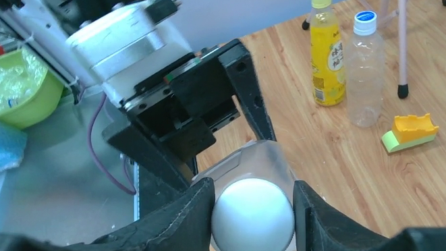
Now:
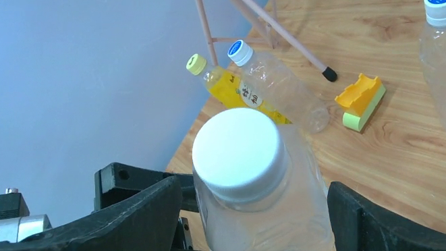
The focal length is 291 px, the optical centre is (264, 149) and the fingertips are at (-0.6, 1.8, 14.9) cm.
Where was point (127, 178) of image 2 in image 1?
[239, 71]
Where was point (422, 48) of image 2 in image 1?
out of view
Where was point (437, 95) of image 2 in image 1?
out of view
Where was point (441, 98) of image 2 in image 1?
out of view
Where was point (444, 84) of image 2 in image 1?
out of view
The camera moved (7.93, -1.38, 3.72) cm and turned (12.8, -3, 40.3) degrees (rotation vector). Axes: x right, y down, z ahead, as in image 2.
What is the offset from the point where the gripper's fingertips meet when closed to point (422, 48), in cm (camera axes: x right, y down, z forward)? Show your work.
Same point in image 1: out of view, so can't triangulate
Estimated depth ≈ 27.6 cm
Right of the camera ≈ 15.1 cm
Down from the camera ≈ -9.7 cm
Offset = (right, down, depth) − fingertips = (15.1, -9.7, 27.6) − (-0.6, 1.8, 14.9) = (15.7, -11.5, 12.7) cm
Would closing now pinch that exact spot? no
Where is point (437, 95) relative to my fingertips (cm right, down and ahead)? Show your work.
Same point in image 1: out of view, so can't triangulate
Estimated depth ≈ 31.2 cm
Right of the camera ≈ 18.7 cm
Down from the camera ≈ -5.9 cm
Offset = (right, down, depth) − fingertips = (18.7, -5.9, 31.2) − (-0.6, 1.8, 14.9) = (19.3, -7.7, 16.3) cm
Would closing now pinch that exact spot? no
